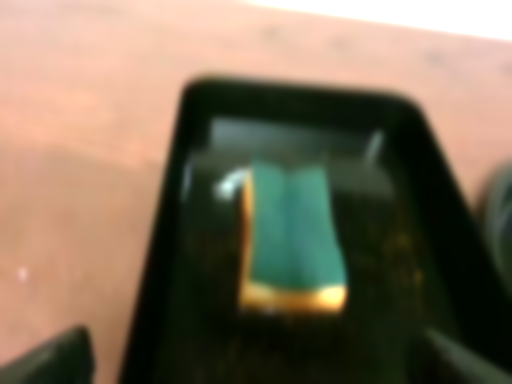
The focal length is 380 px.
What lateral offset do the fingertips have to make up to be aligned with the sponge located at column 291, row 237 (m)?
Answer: 0.023 right
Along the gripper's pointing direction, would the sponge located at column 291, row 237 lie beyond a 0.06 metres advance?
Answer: Yes.
